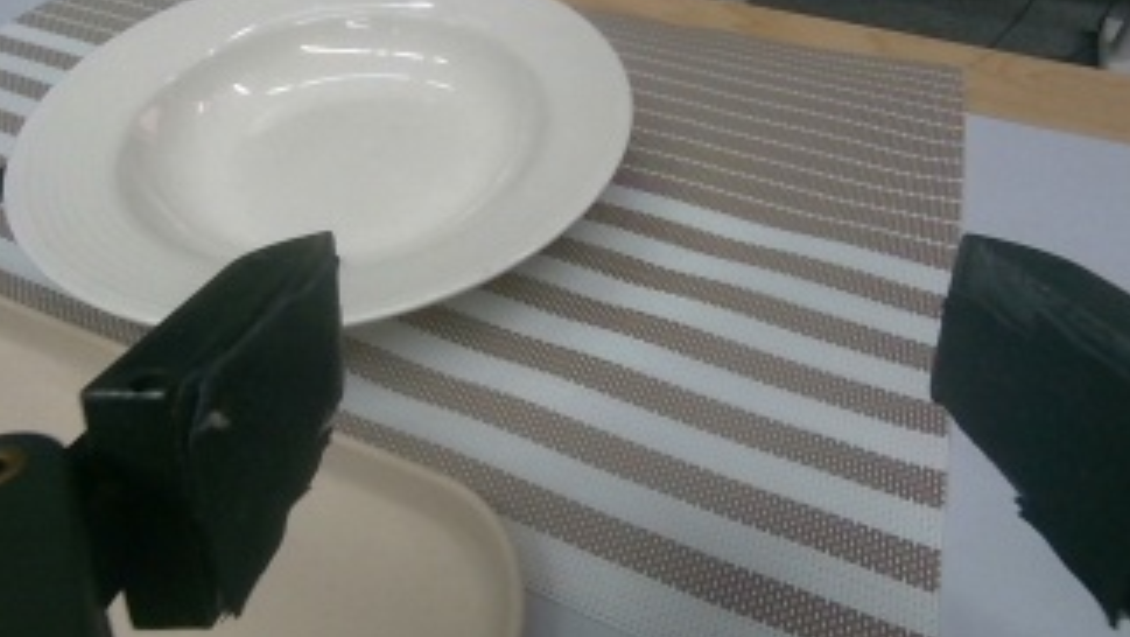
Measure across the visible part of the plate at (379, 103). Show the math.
True size ≈ 20.4 cm
Edges: (19, 145), (624, 145)
Size in pixels = 624 − 19 = 605 px
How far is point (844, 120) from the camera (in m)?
0.320
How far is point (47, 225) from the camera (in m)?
0.230
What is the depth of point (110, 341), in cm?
22.1
